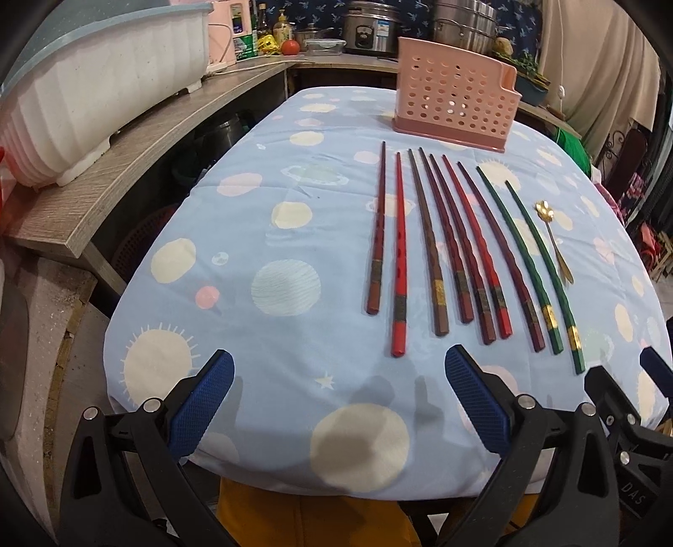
Is the table at (235,236) more distant from the camera than 9cm? (Y/N) Y
Which is closer: the pink perforated utensil holder at (456,93), the wooden shelf at (139,139)? the wooden shelf
I want to know how far point (552,336) is from the camera. 14.4cm
is the small gold flower-bowl spoon at (553,240) behind point (152,217) depth-wise
(Y/N) N
What is the distance between the camera and point (389,81)? 66.4cm
Compute the depth of point (178,232) in camera coordinates. 20.7cm
distance from camera to point (380,287)? 17.3cm
Report the point-to-point distance between the table at (235,236) and the small gold flower-bowl spoon at (553,240). 32.0cm
